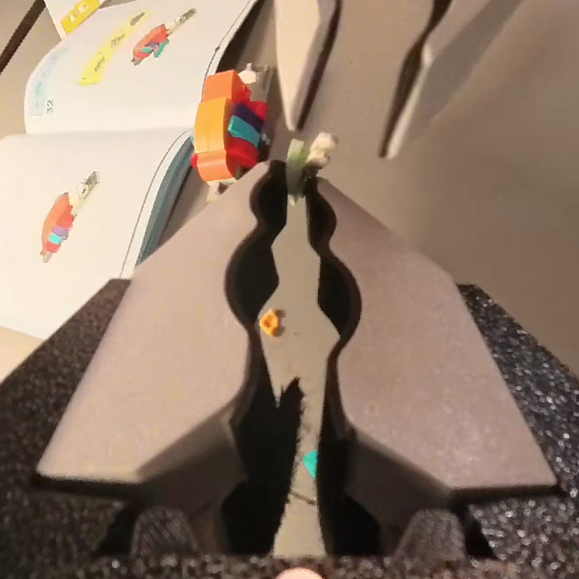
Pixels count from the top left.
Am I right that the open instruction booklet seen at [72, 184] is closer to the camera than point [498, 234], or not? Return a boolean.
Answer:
False
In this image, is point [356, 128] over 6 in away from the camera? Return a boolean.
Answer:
True
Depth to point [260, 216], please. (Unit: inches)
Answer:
4.4 in.
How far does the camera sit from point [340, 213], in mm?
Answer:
113 mm.
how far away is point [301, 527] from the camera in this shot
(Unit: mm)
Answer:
178 mm.
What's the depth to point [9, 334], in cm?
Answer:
28.6 cm.
